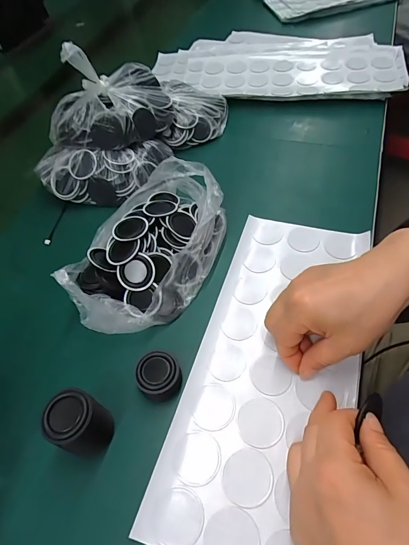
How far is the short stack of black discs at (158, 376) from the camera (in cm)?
30.2
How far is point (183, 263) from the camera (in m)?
0.323
